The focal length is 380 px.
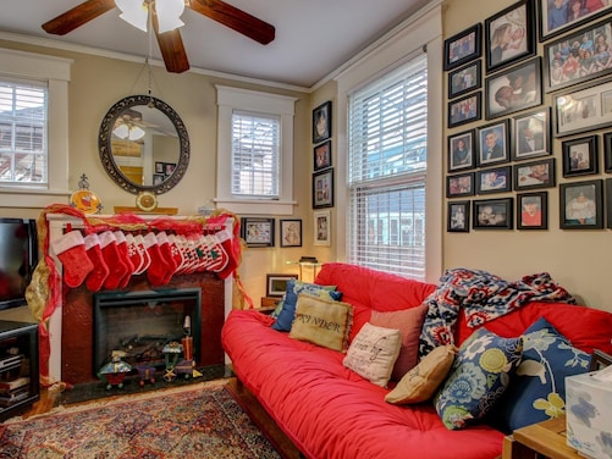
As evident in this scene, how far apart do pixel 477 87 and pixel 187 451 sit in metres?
2.65

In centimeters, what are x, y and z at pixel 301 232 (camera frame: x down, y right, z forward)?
(3, -6, 409)

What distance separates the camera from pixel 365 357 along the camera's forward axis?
203cm

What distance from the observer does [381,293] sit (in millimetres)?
2582

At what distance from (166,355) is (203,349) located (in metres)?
0.33

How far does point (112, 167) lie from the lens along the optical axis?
3.24 metres

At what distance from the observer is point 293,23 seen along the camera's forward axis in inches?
113

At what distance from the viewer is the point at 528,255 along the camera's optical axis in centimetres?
209

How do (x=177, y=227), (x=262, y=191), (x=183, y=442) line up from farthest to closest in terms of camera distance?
(x=262, y=191) > (x=177, y=227) > (x=183, y=442)

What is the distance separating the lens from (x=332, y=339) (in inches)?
97.3

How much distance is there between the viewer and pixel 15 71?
114 inches

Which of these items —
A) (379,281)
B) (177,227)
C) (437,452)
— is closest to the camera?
(437,452)

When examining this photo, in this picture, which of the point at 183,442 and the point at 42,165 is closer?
the point at 183,442

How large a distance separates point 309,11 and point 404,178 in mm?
1369

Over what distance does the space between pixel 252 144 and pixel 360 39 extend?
4.60ft

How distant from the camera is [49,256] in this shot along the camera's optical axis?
2733mm

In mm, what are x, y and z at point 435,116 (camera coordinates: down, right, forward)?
(-748, 850, 2612)

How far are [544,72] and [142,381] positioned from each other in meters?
3.26

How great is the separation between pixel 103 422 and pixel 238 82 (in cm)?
313

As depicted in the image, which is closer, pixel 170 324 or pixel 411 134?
pixel 411 134

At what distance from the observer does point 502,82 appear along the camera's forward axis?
7.26 feet

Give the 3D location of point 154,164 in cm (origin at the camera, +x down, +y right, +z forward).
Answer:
(-59, -138, 341)
